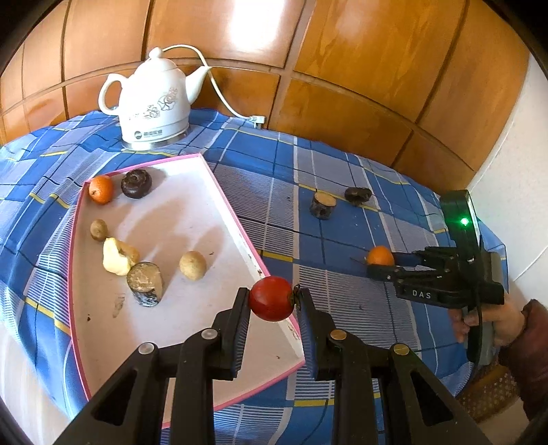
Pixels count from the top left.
What's the distance from my viewpoint to point (267, 176)? Round it.
About 34 cm.
the camera and point (282, 164) less than 60 cm apart?
Yes.
Work out how far point (182, 151) is from the camera's viewpoint. Round it.
About 33 cm.
Give me the range from the camera to point (116, 270). Round it.
About 16 cm.
